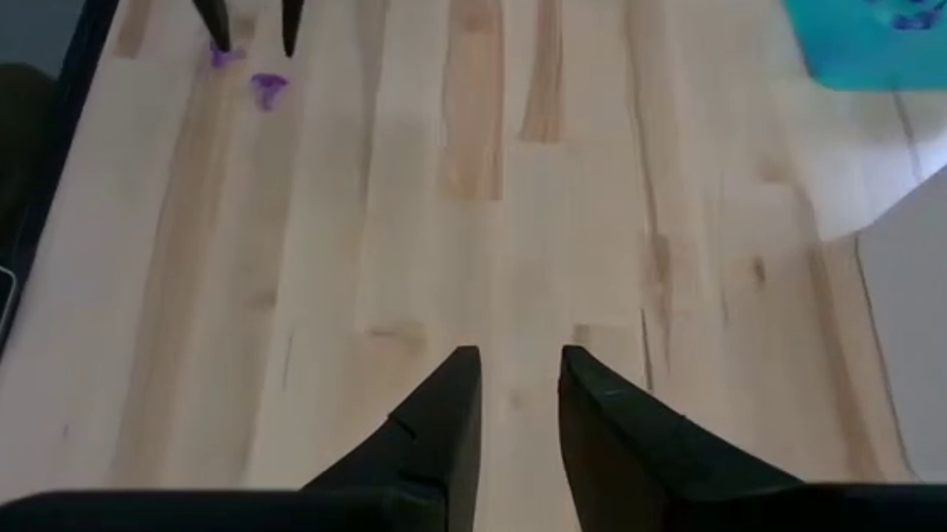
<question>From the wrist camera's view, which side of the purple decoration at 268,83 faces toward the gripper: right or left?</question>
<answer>right</answer>
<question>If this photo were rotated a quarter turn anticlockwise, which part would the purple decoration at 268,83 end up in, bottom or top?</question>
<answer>bottom</answer>
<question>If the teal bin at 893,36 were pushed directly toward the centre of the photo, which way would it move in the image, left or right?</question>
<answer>left</answer>
